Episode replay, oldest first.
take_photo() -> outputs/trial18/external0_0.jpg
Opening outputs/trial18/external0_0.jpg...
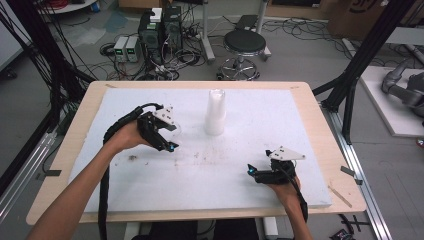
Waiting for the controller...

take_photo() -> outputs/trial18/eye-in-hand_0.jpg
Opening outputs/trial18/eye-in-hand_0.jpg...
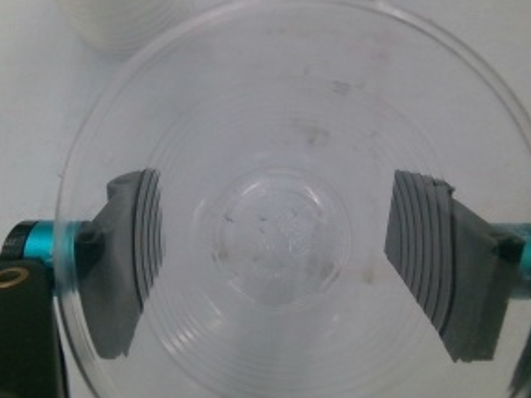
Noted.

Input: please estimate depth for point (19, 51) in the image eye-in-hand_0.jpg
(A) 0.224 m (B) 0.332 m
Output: A
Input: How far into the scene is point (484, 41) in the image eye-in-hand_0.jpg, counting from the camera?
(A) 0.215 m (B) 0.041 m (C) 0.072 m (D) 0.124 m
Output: A
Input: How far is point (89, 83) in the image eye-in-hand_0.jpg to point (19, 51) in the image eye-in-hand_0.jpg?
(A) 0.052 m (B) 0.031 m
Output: A
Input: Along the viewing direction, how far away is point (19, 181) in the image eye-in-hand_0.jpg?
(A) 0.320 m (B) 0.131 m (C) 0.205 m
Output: C
